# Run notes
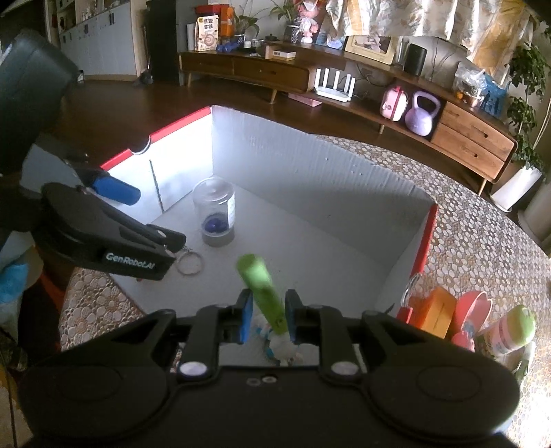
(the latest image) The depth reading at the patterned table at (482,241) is 12.6 inches.
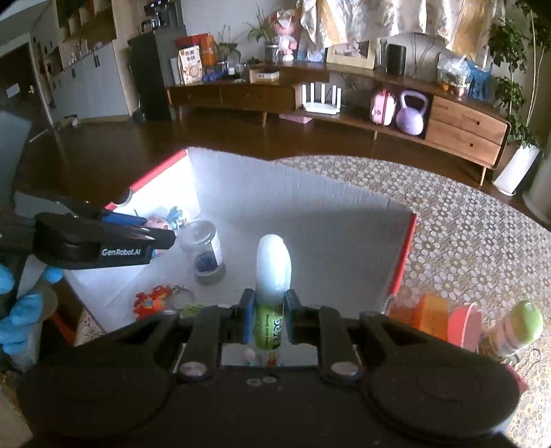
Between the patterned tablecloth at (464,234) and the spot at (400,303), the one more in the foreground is the spot at (400,303).
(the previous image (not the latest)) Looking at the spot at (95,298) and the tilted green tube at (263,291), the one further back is the spot at (95,298).
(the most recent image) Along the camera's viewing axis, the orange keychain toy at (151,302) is 10.2 inches out.
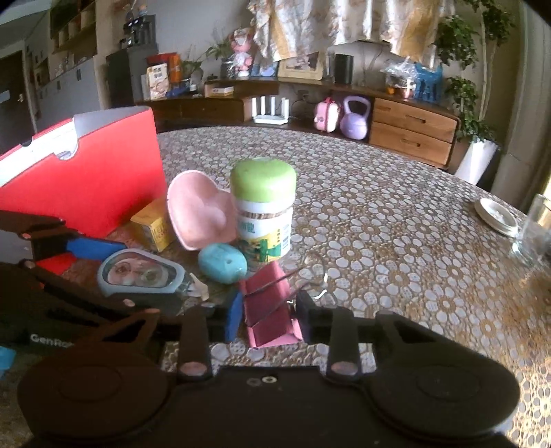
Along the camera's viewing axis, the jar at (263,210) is 6.5 inches out.
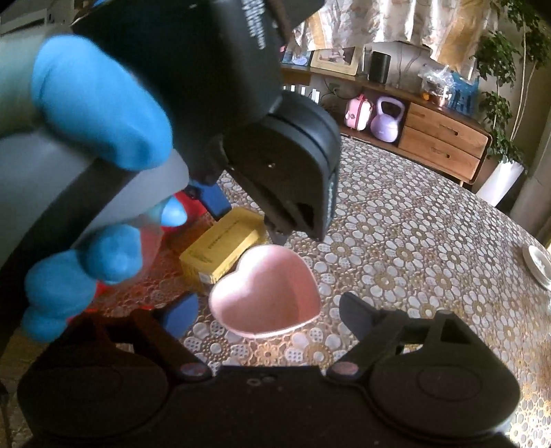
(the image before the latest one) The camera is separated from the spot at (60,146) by 13.2 inches.
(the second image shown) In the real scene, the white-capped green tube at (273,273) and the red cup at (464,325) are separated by 7.3 inches, point to point.
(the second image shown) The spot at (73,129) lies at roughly 108.4 inches from the camera.
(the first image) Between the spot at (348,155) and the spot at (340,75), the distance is 63.0 inches.
